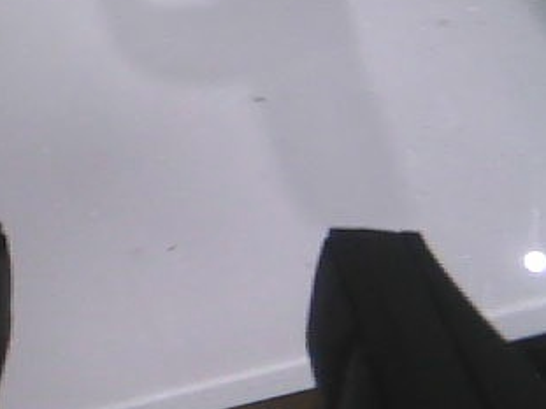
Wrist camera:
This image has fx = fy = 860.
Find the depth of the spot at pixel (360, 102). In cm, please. 28.0
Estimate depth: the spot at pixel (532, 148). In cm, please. 27.4
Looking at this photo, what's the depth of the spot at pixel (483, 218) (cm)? 27.8
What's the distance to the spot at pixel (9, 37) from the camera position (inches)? 11.7
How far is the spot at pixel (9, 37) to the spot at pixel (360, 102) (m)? 0.126
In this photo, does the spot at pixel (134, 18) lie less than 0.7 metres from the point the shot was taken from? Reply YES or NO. YES.
